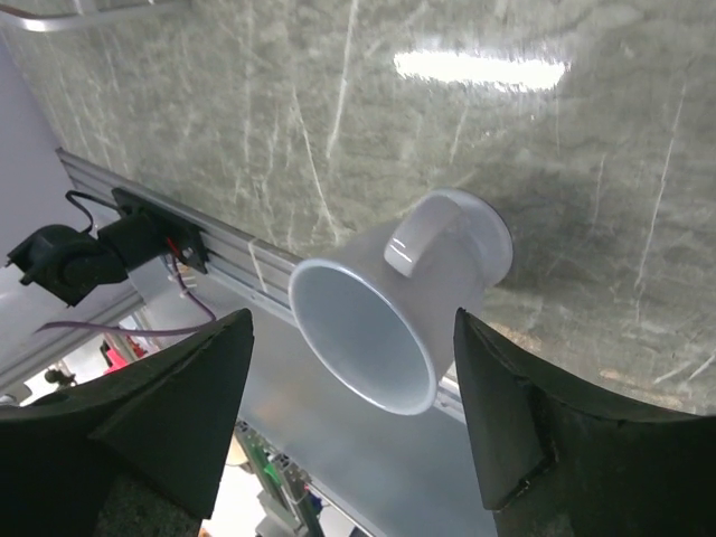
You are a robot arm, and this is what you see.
Operator: What's the straight distance from the surface at [547, 278] over to the surface at [542, 416]?
Robot: ~173 mm
Operator: please estimate depth for the surface at [350, 197]
Robot: It's roughly 298 mm from the lens.
Operator: What is the distance between the camera and the surface at [486, 375]?
Robot: 105 mm.
Operator: Can you see whether the surface at [34, 309] or the surface at [542, 416] is farther from the camera?
Robot: Probably the surface at [34, 309].
Operator: At what distance from the camera does the surface at [204, 345] appear?
Robot: That's 108 mm.
